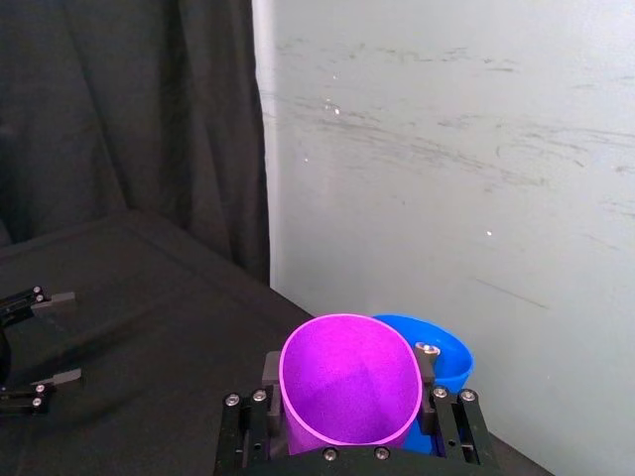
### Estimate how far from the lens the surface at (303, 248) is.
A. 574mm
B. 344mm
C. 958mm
C.

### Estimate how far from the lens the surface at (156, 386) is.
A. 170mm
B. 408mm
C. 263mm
B.

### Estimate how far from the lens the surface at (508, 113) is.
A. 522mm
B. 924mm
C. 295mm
A.

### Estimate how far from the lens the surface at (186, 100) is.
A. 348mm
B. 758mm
B.

